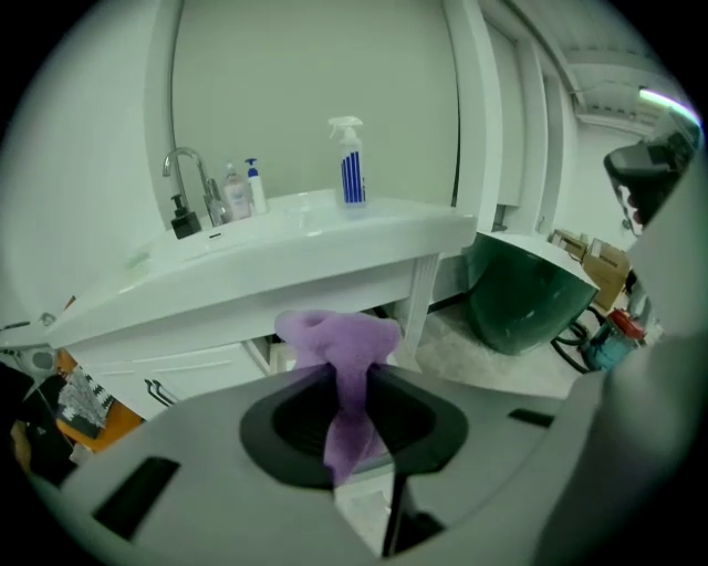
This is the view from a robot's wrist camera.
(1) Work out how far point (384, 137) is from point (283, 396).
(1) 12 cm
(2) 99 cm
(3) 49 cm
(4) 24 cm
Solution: 2
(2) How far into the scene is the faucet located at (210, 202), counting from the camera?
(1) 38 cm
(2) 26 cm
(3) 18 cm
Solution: 1
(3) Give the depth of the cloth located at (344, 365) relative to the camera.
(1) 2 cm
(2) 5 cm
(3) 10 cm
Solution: 3
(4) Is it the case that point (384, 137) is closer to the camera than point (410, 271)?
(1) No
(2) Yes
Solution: 1
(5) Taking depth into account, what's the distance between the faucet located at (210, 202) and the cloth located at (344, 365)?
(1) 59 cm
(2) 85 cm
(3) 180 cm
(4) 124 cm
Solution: 1
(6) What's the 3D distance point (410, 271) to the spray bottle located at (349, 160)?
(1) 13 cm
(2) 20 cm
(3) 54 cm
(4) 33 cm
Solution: 4
